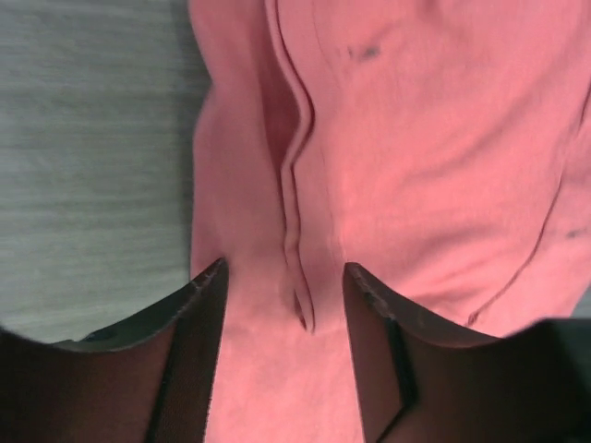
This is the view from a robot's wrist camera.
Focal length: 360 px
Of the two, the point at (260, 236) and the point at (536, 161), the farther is the point at (536, 161).
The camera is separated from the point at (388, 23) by 5.3 inches.
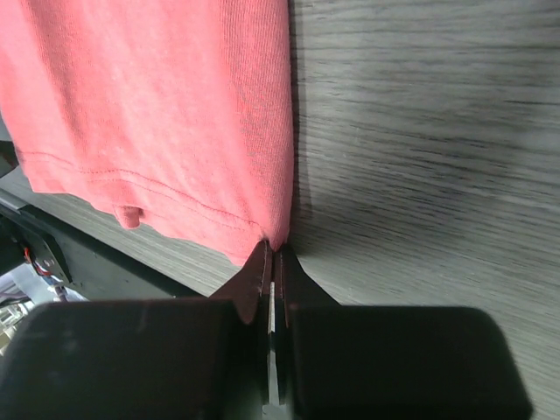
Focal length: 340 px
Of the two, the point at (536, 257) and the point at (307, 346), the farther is the point at (536, 257).
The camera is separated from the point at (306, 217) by 5.3 inches.
